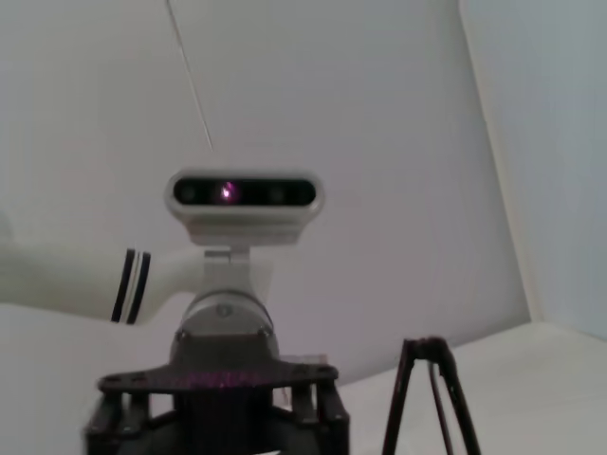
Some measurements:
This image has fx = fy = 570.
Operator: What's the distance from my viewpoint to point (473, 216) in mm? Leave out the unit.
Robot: 780
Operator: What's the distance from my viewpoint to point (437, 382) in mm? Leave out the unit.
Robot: 687
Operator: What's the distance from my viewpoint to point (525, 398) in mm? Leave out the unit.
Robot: 597
